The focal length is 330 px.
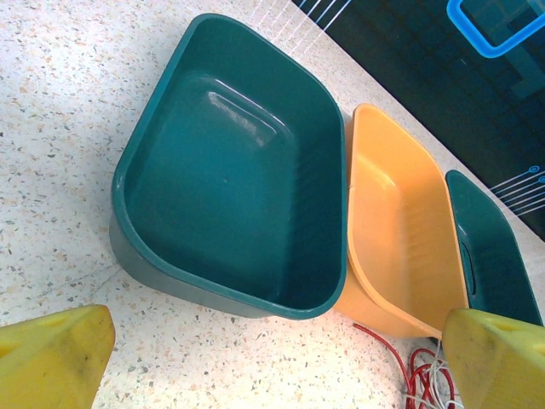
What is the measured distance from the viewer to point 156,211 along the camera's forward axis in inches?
9.38

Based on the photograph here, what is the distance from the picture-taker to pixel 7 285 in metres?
0.174

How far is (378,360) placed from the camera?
0.308 metres

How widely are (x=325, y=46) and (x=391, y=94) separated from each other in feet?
0.545

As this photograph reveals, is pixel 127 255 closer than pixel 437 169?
Yes

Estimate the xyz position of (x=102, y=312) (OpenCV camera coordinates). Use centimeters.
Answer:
(-4.6, 2.9, 9.0)

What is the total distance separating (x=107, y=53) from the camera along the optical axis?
0.277m

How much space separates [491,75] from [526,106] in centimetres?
9.4

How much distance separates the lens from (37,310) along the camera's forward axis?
177mm

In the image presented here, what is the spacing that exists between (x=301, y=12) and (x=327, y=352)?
0.511m

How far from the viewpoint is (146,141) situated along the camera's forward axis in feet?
0.760

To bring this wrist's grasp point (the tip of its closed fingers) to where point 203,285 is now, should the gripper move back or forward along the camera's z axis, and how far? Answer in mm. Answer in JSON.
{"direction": "forward", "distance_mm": 75}

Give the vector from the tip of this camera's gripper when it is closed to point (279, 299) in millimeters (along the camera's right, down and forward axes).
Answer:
(4, 41, 167)

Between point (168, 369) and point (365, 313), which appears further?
point (365, 313)

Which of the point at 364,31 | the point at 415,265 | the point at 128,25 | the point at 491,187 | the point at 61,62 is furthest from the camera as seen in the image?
the point at 491,187

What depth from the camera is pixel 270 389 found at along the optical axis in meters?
0.234

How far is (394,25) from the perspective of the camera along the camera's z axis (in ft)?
1.752

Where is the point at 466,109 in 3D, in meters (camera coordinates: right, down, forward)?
(0.358, -0.175, 0.607)

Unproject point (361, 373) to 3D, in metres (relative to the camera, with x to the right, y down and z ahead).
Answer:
(0.078, 0.149, 0.289)

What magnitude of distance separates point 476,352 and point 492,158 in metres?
0.721

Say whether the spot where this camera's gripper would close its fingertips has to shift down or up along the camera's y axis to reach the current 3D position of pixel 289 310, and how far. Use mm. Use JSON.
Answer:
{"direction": "down", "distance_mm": 27}

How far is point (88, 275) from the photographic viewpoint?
19.8cm

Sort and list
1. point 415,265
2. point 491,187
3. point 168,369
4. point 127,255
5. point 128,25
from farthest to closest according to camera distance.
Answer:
point 491,187, point 415,265, point 128,25, point 168,369, point 127,255

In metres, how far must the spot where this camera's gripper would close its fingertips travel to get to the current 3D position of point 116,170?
0.121

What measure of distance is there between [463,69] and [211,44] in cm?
47.0

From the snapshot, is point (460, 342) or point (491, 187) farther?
point (491, 187)

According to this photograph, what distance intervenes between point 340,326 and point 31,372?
26.9 cm
